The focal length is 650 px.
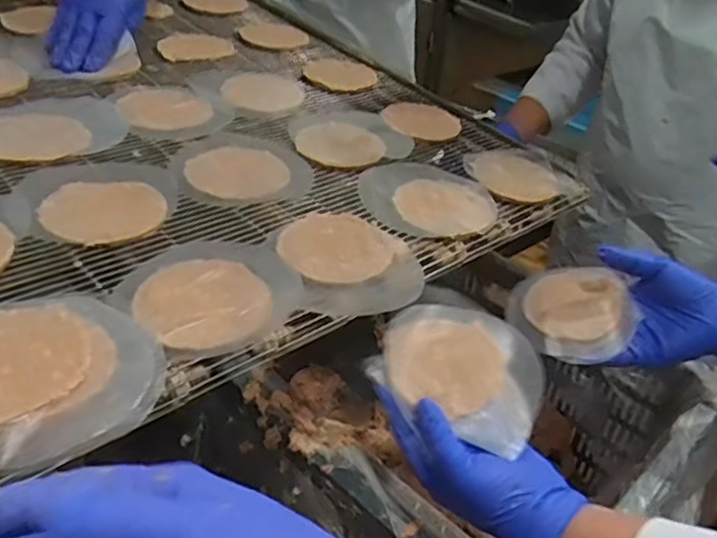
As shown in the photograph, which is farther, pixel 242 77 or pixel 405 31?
pixel 405 31

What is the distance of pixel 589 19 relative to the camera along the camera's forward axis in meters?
0.977

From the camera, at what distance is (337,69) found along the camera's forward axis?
2.598 feet

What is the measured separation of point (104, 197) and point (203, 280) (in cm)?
12.6

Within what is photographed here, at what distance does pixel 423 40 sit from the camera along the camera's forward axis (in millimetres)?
2173

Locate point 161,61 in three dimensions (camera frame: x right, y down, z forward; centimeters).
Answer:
(-22.3, -23.6, 75.1)

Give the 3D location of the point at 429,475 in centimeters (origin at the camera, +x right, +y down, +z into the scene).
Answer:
(4.9, 14.2, 44.6)

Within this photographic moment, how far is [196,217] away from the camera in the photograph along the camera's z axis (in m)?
0.520

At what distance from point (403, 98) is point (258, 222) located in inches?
12.45

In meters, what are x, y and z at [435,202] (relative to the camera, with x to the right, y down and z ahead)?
(0.069, -0.059, 0.580)

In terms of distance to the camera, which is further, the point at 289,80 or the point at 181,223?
the point at 289,80

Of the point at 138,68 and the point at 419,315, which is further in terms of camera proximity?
the point at 138,68

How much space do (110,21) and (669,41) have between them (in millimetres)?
640

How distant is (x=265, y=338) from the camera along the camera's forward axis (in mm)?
431

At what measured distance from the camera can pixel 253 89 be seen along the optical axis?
70.7 cm

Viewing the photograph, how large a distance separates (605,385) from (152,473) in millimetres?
611

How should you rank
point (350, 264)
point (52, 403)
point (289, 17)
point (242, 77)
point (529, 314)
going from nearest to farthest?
point (52, 403), point (350, 264), point (529, 314), point (242, 77), point (289, 17)

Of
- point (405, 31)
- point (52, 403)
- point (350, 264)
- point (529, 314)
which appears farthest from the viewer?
point (405, 31)

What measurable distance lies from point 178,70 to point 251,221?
0.972ft

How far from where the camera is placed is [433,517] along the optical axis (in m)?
0.502

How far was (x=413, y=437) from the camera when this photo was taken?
446mm

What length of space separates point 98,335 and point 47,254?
0.107 meters

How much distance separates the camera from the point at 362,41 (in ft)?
3.557
